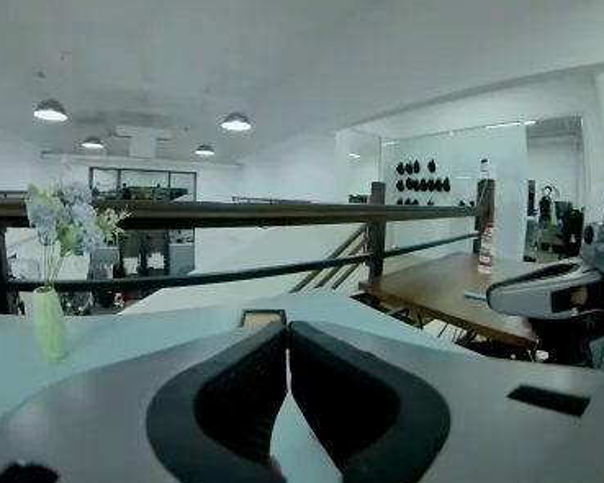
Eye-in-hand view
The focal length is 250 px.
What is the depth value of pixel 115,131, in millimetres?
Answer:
4410 millimetres
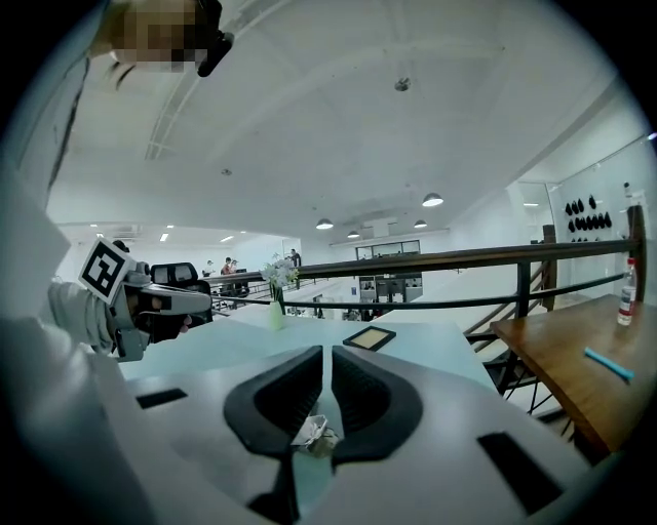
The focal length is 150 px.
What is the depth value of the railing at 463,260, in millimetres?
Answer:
529 millimetres
